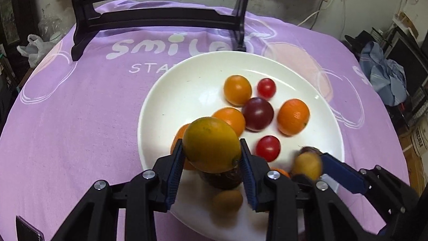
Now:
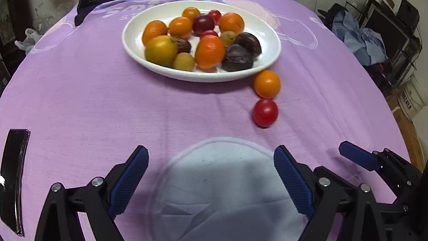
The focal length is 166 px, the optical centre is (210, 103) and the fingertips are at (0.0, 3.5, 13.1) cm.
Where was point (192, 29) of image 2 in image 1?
[244, 127]
